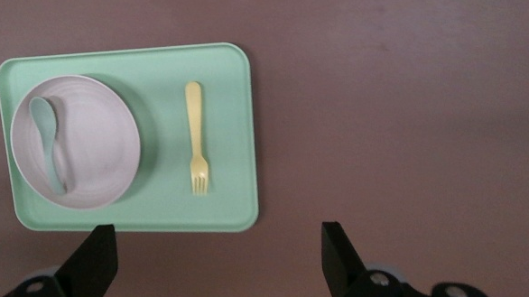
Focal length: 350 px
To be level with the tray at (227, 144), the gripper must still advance thirty-two centimetres.
